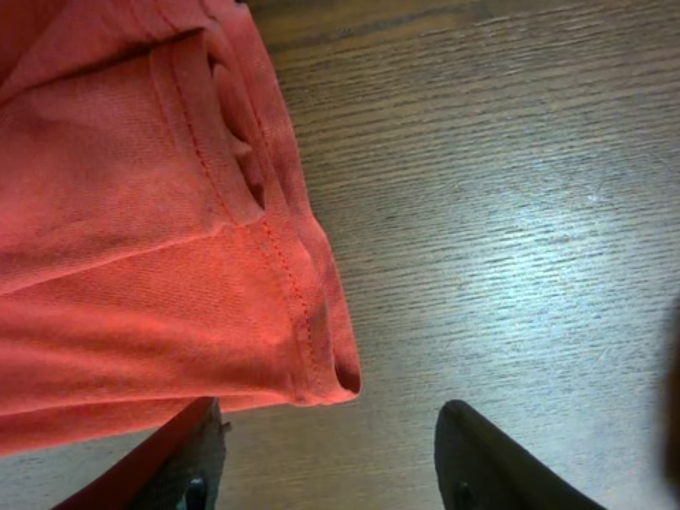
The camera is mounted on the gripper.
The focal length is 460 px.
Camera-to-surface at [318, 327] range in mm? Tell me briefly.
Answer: Approximately 160 mm.
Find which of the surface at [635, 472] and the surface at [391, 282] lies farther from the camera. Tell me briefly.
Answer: The surface at [635, 472] is further away.
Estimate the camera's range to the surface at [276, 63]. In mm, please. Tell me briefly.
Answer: The camera is 127 mm from the surface at [276, 63].
